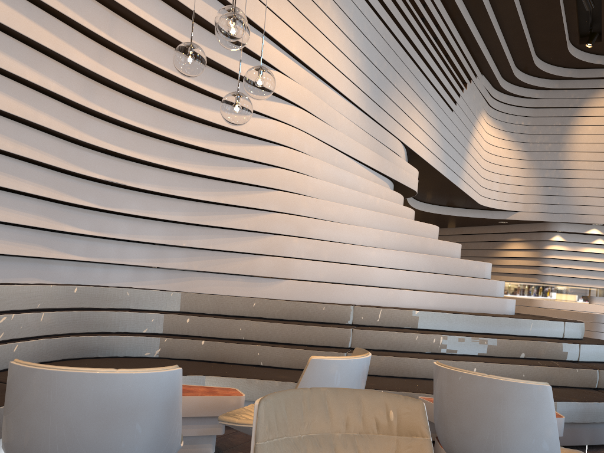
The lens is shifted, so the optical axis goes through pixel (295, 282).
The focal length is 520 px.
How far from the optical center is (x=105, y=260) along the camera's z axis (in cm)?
377

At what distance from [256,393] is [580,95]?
10213mm

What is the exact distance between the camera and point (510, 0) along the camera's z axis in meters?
7.93

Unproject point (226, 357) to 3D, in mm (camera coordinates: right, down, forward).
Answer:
(-541, 582, 4071)

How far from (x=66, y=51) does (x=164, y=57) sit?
685 mm

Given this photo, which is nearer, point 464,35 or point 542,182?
point 464,35

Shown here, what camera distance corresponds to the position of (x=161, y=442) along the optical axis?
1.80m

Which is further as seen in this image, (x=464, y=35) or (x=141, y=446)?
(x=464, y=35)

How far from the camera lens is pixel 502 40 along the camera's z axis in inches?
352

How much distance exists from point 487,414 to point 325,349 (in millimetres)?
2018

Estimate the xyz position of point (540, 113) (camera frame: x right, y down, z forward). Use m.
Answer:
(5.05, -3.50, 10.77)

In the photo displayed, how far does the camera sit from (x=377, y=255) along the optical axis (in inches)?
187

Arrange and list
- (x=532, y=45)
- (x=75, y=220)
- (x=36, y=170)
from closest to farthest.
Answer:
(x=36, y=170), (x=75, y=220), (x=532, y=45)

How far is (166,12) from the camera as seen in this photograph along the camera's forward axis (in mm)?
3173

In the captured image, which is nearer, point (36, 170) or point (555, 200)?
point (36, 170)

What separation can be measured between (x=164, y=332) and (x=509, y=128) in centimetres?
935

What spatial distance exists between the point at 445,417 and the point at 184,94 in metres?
2.67

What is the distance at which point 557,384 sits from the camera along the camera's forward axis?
172 inches

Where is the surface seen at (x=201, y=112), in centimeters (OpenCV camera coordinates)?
(-67, -121, 368)

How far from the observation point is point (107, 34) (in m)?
2.94

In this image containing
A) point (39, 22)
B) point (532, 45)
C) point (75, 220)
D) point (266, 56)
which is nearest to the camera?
point (39, 22)

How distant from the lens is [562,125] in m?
10.7

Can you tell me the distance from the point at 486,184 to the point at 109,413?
10.3 meters
